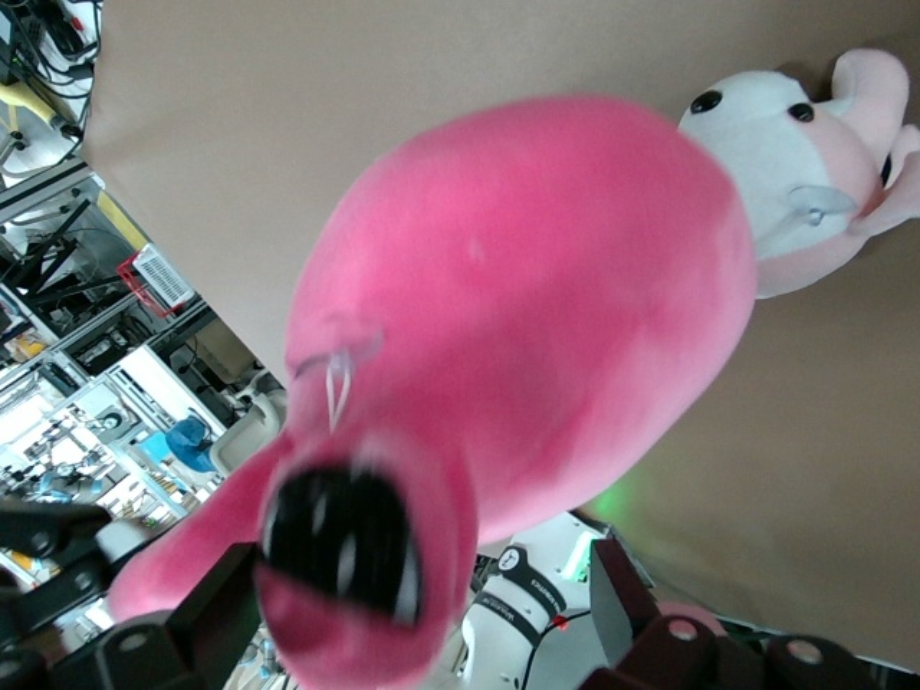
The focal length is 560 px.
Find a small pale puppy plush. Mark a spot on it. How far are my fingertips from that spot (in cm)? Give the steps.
Where the fingertips would meet: pixel (426, 549), depth ≈ 16.4 cm
Small pale puppy plush: pixel (807, 173), depth ≈ 24.8 cm
Ahead = object depth - fingertip depth = 24.8 - 16.4 = 8.4 cm
Right of the fingertips ≈ 16.5 cm
Down from the fingertips ≈ -13.8 cm
Total distance = √(ahead² + right² + down²) = √(8.4² + 16.5² + (-13.8)²) = 23.1 cm
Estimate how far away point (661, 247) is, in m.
0.174
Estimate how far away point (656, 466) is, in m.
0.700
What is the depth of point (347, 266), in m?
0.171
